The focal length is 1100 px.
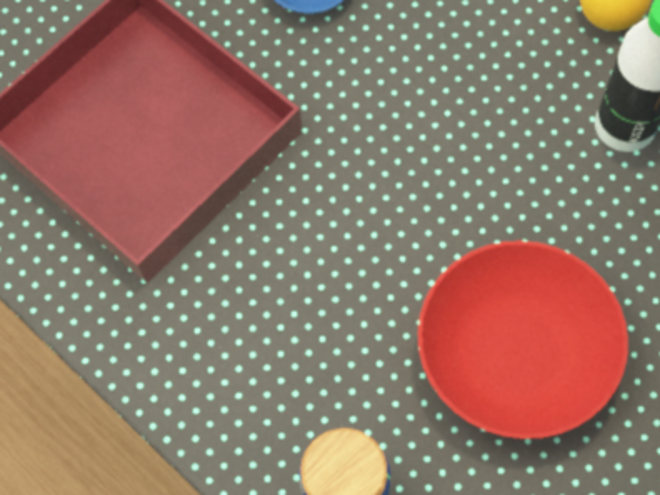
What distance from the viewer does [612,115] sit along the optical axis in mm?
884

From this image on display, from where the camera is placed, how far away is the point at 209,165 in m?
0.922

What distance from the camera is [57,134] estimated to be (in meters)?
0.940

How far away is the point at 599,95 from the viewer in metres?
0.938

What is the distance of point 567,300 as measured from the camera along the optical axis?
84.9cm

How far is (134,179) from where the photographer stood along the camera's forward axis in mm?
920

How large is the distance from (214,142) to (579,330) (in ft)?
1.109

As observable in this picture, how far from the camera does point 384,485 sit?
706 millimetres

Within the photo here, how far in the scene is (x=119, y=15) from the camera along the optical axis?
38.31 inches

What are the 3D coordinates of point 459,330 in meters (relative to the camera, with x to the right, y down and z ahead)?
(0.100, 0.065, 0.849)

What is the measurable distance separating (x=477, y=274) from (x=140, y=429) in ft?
0.937

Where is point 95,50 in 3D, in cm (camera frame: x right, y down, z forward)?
(-20.3, -16.9, 97.2)
